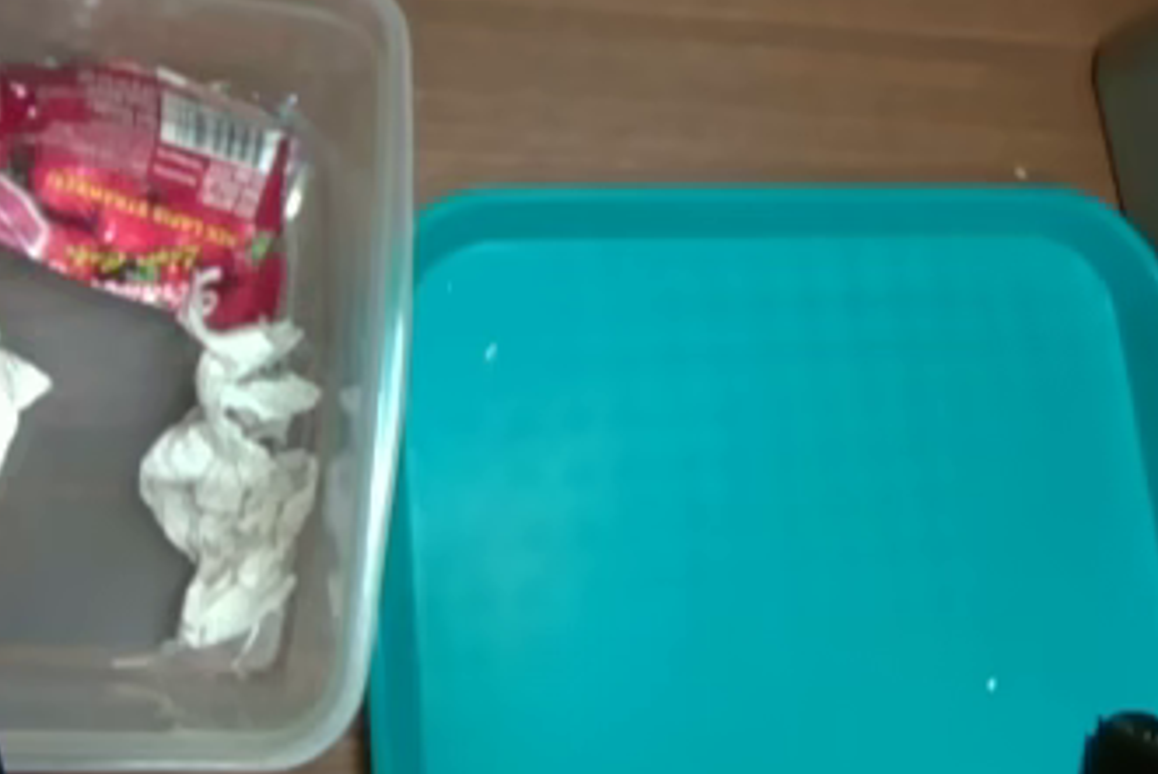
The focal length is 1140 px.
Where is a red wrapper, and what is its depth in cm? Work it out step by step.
Position in the image: (99, 162)
Endpoints: (10, 247), (65, 66)
Size in the image = √((65 − 10)² + (247 − 66)²) = 189 px
Real size ≈ 5.4 cm
Depth = focal length × real size / size in the image = 1140 × 5.4 / 189 = 32.6 cm
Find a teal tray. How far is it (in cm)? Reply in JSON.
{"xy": [806, 548], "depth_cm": 38.0}
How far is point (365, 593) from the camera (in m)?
0.246
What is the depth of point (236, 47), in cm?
29.1
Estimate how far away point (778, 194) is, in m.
0.392
